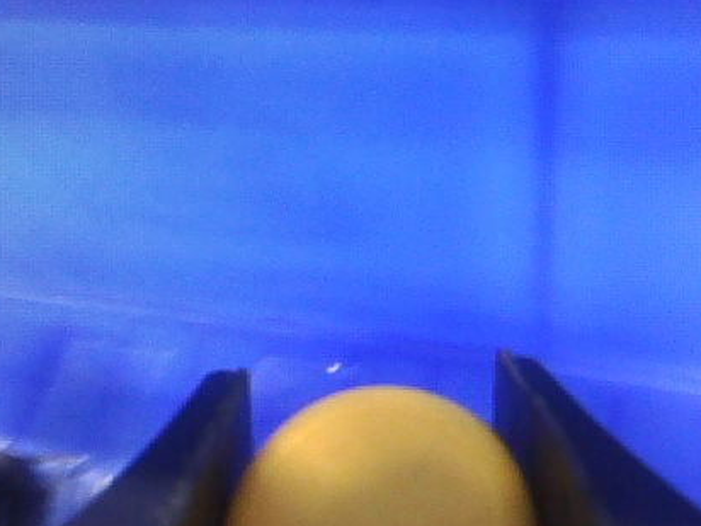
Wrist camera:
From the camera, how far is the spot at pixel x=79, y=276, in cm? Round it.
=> 24 centimetres.
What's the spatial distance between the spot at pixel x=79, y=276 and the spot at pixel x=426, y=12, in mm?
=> 155 millimetres.
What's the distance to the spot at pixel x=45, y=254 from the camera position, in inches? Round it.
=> 9 inches.
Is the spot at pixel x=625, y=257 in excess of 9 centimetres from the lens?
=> Yes.
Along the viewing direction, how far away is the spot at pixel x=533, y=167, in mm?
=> 142 millimetres.
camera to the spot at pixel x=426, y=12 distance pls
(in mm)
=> 115 millimetres.
